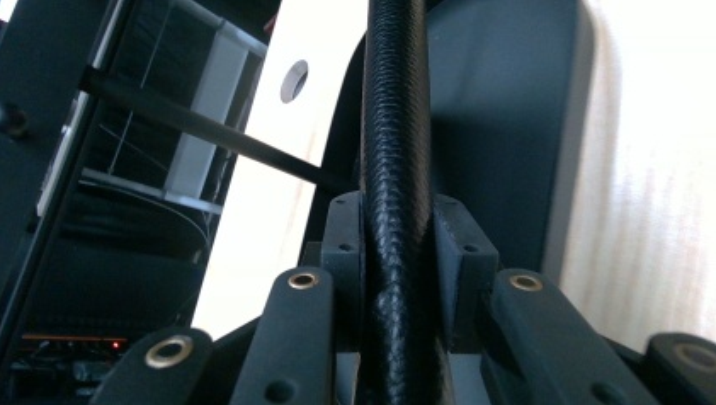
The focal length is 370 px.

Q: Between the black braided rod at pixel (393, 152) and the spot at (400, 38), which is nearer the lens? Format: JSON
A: {"estimate": "black braided rod at pixel (393, 152)"}
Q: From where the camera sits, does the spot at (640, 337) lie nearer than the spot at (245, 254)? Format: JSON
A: {"estimate": true}
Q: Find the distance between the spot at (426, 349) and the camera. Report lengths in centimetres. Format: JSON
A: {"estimate_cm": 8}
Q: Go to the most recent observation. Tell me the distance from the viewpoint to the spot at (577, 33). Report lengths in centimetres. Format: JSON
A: {"estimate_cm": 18}
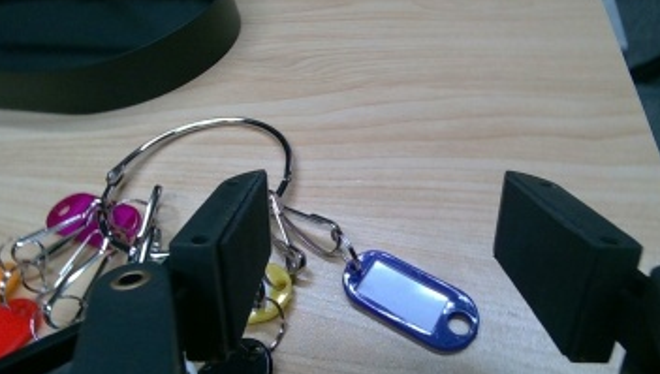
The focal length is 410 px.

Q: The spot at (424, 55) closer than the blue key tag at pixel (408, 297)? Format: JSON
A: {"estimate": false}
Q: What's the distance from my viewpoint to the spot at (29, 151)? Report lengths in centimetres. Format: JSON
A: {"estimate_cm": 22}
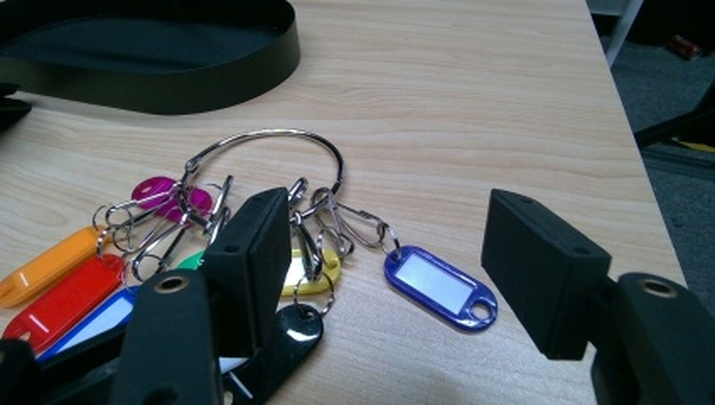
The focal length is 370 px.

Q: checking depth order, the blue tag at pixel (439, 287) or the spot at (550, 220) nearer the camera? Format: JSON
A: {"estimate": "spot at (550, 220)"}
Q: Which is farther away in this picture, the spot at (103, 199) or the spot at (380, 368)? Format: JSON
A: {"estimate": "spot at (103, 199)"}
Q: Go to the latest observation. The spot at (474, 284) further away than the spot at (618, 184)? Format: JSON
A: {"estimate": false}
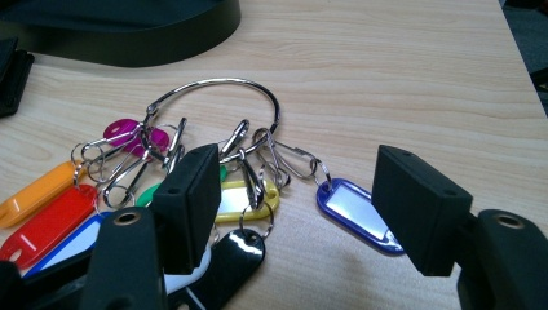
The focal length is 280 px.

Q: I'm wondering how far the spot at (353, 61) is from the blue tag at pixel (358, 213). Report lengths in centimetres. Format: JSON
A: {"estimate_cm": 13}
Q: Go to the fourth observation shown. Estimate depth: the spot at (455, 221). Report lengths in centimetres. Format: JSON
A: {"estimate_cm": 7}
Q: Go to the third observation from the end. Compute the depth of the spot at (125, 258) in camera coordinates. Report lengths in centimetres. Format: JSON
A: {"estimate_cm": 17}
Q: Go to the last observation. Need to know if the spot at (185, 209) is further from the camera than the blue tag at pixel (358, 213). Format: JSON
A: {"estimate": false}
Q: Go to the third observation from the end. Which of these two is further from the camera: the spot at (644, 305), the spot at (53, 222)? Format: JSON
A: {"estimate": "spot at (53, 222)"}
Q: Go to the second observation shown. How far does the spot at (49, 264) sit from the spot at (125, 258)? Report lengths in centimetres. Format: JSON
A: {"estimate_cm": 3}
